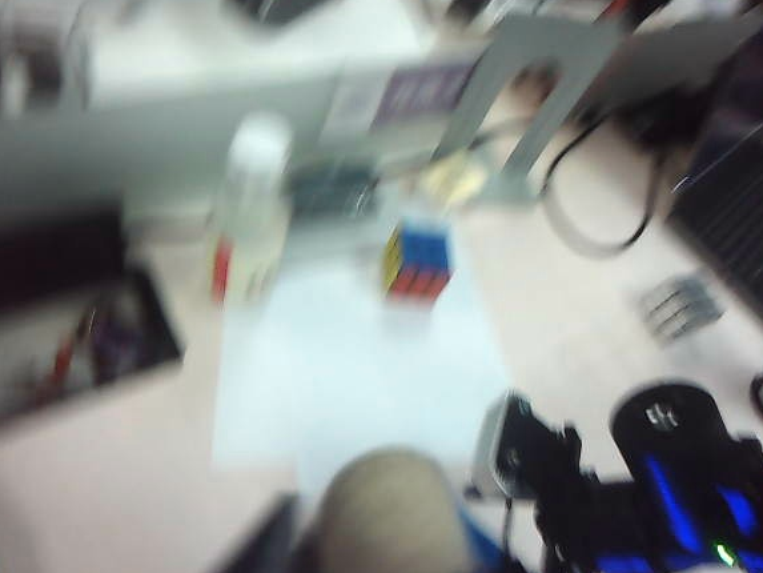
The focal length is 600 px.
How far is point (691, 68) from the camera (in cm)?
98.1
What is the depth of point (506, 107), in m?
0.893
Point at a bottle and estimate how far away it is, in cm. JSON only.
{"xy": [248, 221], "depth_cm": 47.9}
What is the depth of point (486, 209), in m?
0.767
